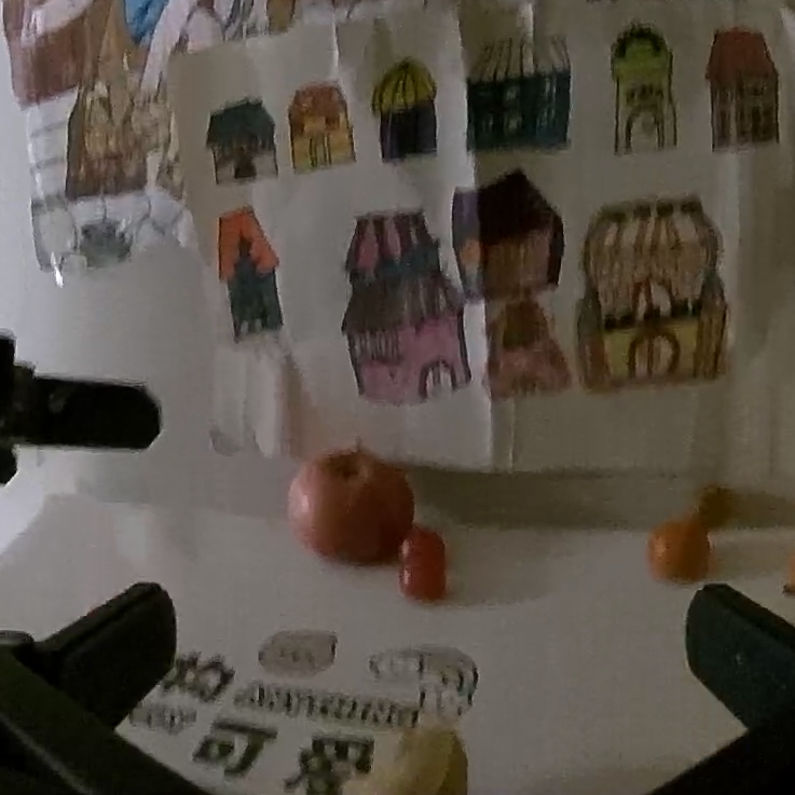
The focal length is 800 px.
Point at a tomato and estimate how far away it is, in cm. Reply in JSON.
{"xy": [423, 565], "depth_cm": 40.6}
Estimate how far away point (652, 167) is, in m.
0.385
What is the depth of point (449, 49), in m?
0.389
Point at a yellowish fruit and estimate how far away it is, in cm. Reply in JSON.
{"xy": [423, 766], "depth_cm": 23.8}
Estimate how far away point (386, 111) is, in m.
0.412
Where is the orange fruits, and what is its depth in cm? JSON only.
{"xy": [680, 547], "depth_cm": 38.3}
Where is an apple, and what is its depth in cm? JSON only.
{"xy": [350, 506], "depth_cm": 43.4}
